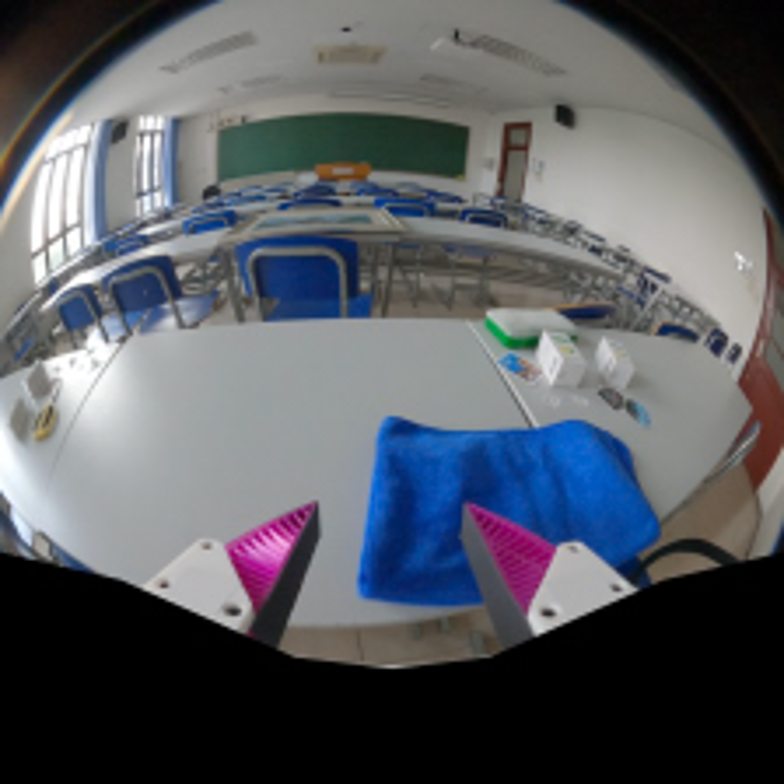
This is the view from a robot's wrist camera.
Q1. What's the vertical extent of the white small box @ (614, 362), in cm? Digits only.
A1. 4.8

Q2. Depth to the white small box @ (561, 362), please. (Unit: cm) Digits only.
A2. 34.7

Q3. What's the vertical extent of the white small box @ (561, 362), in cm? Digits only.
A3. 4.6

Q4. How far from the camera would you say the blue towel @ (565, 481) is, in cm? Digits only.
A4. 24.3

